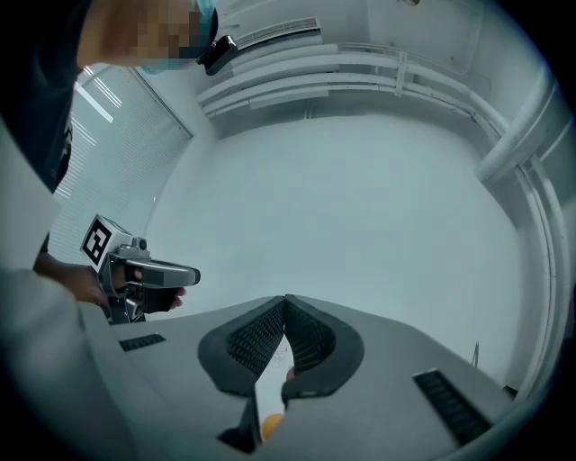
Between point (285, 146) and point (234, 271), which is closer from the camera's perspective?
point (234, 271)

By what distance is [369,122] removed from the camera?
0.99m

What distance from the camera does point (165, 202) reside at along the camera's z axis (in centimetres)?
98.2

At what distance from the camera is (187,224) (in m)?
1.07

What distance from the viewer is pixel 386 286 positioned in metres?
0.61

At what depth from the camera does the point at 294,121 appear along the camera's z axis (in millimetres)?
1206

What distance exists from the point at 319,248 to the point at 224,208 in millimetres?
782

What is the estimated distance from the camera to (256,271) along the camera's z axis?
792mm

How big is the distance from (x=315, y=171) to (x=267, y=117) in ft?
3.60

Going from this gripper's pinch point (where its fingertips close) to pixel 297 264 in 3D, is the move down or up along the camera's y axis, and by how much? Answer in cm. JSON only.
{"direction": "down", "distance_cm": 15.4}

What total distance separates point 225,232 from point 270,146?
2.846ft

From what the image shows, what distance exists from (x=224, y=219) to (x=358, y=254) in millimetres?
947

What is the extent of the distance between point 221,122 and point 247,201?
1437mm

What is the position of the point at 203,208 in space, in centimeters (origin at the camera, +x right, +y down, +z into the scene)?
(-74.5, -17.3, 108.1)

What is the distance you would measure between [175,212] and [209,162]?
2.176ft

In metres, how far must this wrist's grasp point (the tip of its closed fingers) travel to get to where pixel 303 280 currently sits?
0.67

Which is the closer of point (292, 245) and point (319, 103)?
point (292, 245)

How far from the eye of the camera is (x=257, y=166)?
1089 mm

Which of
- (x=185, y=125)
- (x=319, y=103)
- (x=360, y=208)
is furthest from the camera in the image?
(x=319, y=103)

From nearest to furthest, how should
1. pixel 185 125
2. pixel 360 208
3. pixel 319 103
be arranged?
pixel 360 208, pixel 185 125, pixel 319 103

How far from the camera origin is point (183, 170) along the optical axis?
1112 mm

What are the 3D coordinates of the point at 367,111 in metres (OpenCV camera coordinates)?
(0.840, -1.239, 1.050)

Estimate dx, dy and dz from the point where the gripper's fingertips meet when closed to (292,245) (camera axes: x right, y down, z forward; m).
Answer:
(0.035, 0.050, 0.694)

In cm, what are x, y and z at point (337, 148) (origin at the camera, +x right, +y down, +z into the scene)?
(39.8, -64.1, 96.2)

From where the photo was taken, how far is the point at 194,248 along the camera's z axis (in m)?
0.95

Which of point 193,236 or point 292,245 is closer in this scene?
point 292,245

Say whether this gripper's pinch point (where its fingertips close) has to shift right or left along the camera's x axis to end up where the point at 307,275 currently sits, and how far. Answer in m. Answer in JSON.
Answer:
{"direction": "right", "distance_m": 0.113}
